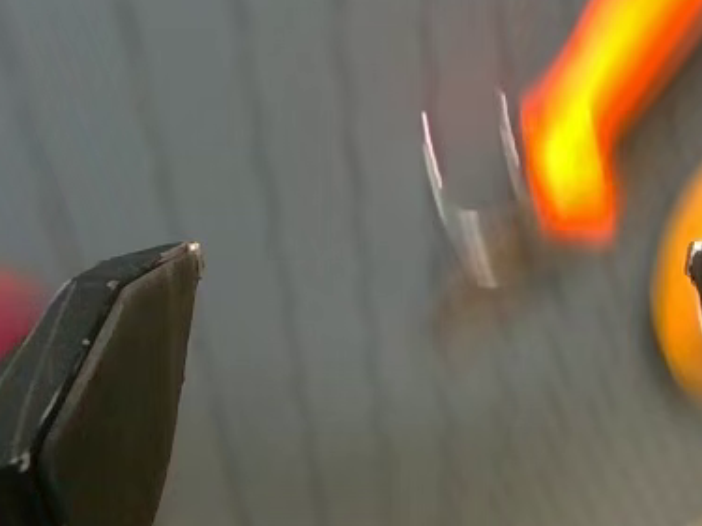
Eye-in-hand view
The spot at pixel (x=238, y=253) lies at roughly 188 mm from the camera.
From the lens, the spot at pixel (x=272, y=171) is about 181 mm away.
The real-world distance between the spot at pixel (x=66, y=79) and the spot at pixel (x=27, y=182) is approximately 24 mm.
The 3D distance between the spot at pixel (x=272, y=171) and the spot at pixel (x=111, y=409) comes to 111 mm.
